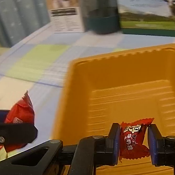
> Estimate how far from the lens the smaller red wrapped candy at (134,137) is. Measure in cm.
The smaller red wrapped candy at (134,137) is at a depth of 13.0 centimetres.
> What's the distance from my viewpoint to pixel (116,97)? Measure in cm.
The estimated depth of pixel (116,97) from the camera is 36.9 centimetres.
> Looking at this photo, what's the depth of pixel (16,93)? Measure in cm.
Pixel (16,93) lies at roughly 47.8 centimetres from the camera.
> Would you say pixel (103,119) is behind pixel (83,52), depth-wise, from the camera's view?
no
